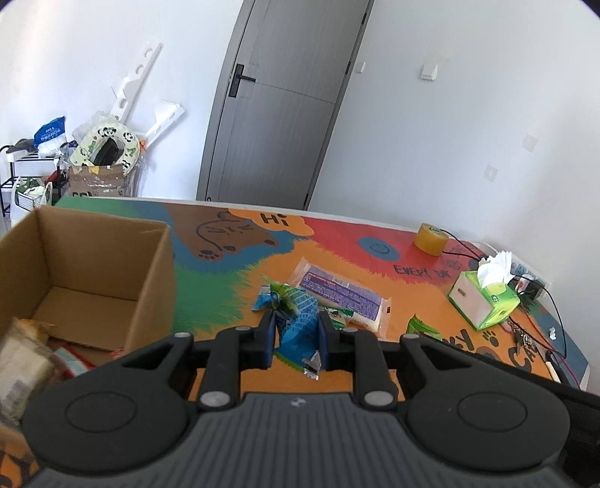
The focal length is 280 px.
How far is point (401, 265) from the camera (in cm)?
51.6
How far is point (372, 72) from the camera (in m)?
1.448
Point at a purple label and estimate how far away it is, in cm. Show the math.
Location: (351, 297)
Edges: (303, 276), (379, 309)
Span in the image = √((379 − 303)² + (309 − 276)²) = 83 px
Real span ≈ 10.3 cm
Distance = focal length × real span / span in the image = 280 × 10.3 / 83 = 34.7 cm
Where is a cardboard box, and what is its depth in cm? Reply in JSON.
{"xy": [488, 305], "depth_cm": 36.7}
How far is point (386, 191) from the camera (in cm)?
135.0
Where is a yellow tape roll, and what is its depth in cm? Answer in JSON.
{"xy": [430, 239], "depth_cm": 60.2}
